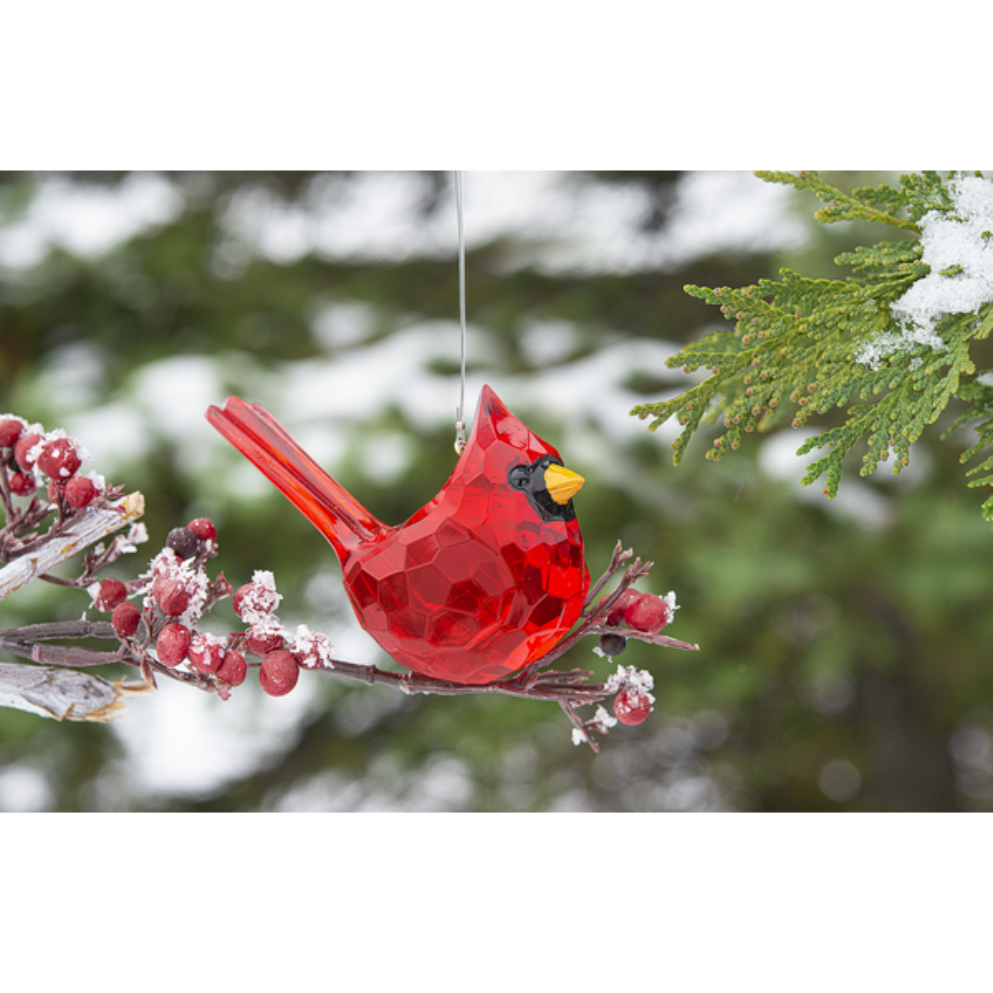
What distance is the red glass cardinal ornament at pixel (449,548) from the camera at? 31.0 cm
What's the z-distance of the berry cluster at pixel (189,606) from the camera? 30.8 cm
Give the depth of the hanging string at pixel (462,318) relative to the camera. 35.0 cm
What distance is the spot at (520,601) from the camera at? 30.6 cm
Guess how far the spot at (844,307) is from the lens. 33.1 cm
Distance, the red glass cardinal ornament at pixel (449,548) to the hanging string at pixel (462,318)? 7.7 cm
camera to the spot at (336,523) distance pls 33.0 cm
